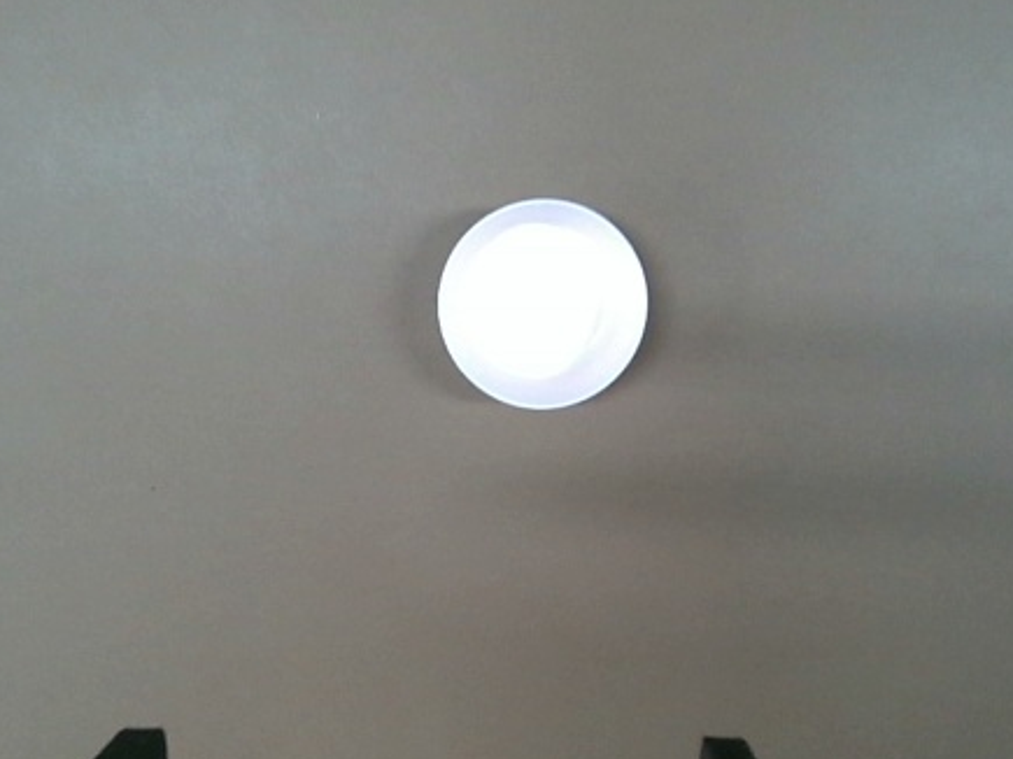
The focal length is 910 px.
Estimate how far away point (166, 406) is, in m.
0.568
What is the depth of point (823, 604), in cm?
59.7
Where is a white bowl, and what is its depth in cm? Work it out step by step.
Pixel: (546, 306)
Edges: (542, 199), (542, 410)
Size in pixels = 410 - 199 = 211 px
Real size ~ 12.4 cm
Depth = focal length * real size / size in pixels = 910 * 12.4 / 211 = 53.5 cm
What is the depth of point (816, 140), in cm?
53.3
